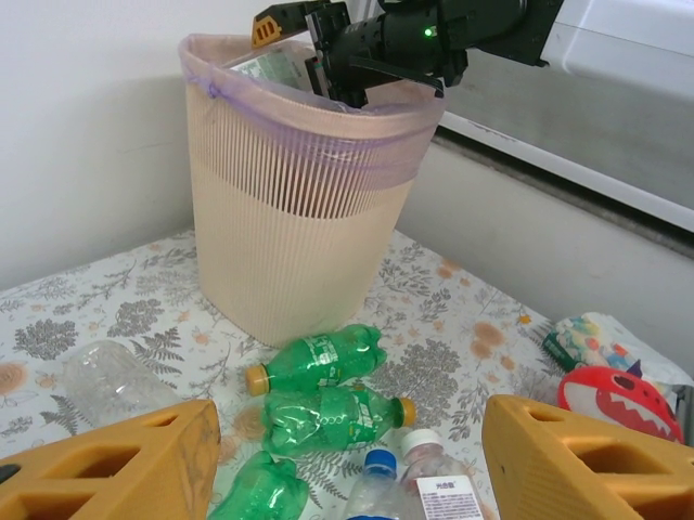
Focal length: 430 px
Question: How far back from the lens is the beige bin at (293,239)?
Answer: Approximately 16.7 in.

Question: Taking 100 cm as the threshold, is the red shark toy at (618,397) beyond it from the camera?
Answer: No

